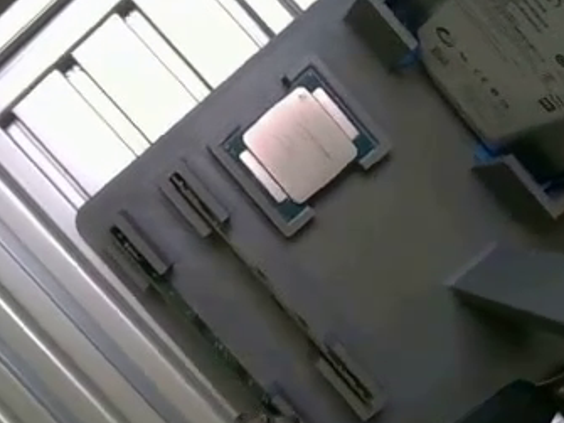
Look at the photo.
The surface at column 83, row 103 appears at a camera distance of 12.6 inches.
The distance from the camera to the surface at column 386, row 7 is 11.2 inches.
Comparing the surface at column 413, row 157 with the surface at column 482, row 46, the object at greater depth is the surface at column 413, row 157.
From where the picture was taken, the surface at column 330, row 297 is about 12.6 inches away.
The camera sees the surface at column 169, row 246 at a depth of 12.4 inches.
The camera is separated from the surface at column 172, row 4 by 12.7 inches.
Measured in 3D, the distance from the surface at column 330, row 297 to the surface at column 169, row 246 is 3.2 inches.
